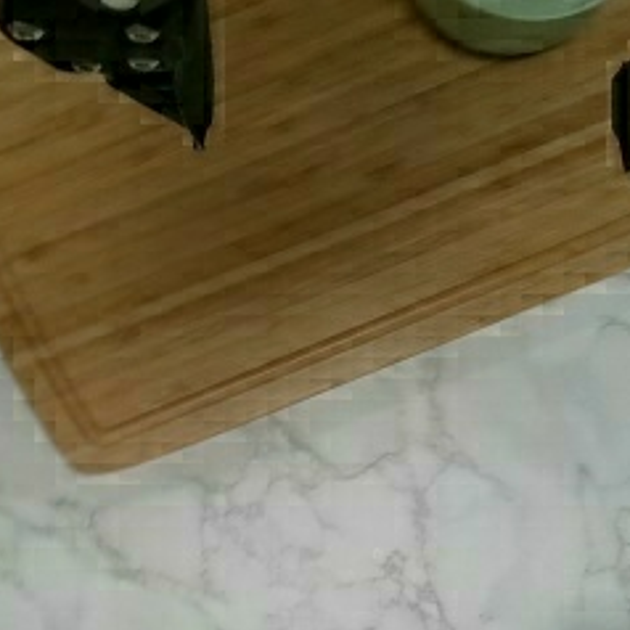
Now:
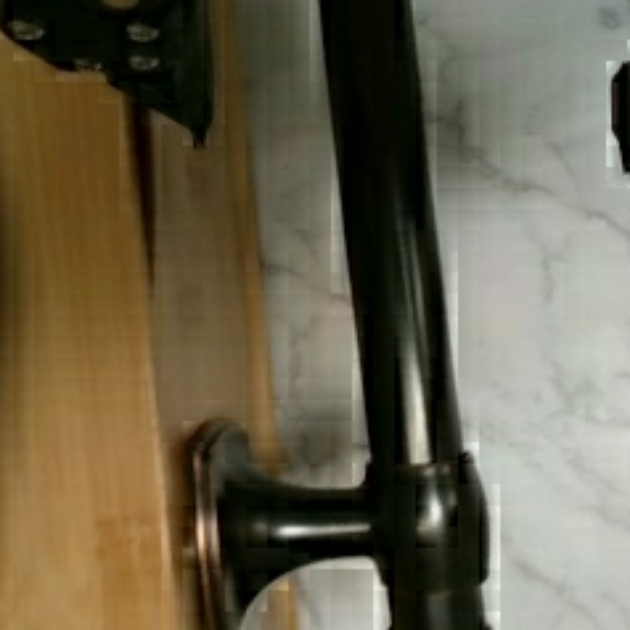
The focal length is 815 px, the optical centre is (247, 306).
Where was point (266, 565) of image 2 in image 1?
out of view
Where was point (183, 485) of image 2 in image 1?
out of view
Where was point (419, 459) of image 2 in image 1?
out of view
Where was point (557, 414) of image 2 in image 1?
out of view
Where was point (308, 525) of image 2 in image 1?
out of view
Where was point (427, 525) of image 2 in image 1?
out of view
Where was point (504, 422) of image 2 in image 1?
out of view
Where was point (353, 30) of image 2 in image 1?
out of view
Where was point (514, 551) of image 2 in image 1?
out of view
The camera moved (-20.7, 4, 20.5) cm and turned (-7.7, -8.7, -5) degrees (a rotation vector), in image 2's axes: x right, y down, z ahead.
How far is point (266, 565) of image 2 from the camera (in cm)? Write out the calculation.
Match in image 1: out of view, so can't triangulate
Estimated depth ≈ 18.4 cm
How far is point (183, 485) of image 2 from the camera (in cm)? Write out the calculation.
Match in image 1: out of view, so can't triangulate
Estimated depth ≈ 17.1 cm
